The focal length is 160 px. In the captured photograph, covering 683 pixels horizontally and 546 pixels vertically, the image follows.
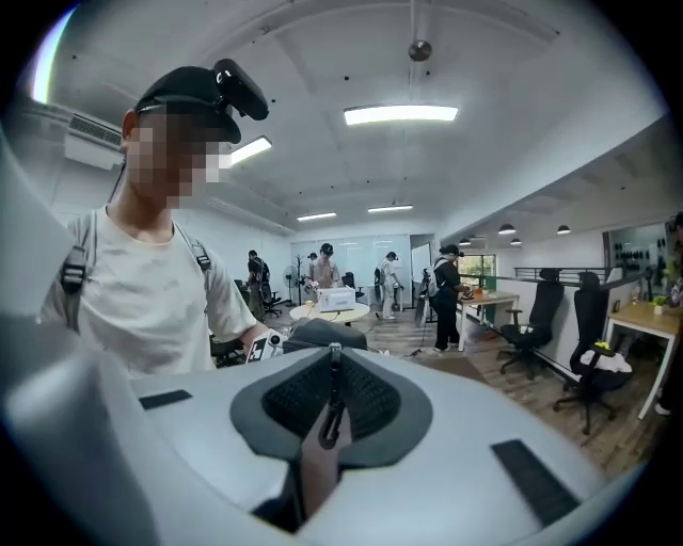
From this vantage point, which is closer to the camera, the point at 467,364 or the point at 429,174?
the point at 467,364

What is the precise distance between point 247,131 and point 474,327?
17.995ft

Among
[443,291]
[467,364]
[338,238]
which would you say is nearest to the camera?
[467,364]

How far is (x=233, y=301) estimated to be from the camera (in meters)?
0.430

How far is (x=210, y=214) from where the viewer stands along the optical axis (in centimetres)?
305.8

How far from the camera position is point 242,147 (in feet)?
5.528

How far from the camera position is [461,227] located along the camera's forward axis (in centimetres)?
341.1

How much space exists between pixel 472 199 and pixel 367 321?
368.5 centimetres

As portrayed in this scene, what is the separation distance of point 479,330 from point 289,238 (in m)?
6.255

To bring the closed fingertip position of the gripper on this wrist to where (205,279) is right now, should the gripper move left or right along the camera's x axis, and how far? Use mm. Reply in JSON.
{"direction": "left", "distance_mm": 326}

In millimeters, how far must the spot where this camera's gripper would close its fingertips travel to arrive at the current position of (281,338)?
216

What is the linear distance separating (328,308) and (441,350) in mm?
1860

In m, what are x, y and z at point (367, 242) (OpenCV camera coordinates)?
(0.964, -0.907, 5.289)

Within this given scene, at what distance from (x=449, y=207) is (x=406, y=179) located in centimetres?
150.2

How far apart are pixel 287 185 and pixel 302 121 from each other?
7.017 ft

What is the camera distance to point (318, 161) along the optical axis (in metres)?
3.170

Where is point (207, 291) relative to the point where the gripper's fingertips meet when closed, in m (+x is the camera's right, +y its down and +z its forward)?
(-0.338, 0.005, 0.247)

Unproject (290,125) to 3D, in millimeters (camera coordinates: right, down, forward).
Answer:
(-799, -2412, 2092)

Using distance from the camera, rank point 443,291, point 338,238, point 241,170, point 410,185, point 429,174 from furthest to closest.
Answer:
point 338,238 → point 410,185 → point 429,174 → point 241,170 → point 443,291

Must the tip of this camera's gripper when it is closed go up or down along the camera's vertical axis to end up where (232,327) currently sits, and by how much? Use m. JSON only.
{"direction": "down", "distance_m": 0.126}

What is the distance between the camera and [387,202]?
16.707 ft

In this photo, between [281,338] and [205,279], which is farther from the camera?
[205,279]

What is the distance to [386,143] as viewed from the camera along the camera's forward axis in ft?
8.560

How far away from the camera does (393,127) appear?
2.181 m

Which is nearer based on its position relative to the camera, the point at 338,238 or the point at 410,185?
the point at 410,185

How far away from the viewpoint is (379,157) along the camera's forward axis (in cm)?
304.8

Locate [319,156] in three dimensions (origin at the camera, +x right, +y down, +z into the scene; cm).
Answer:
(-40.6, -241.3, 299.8)
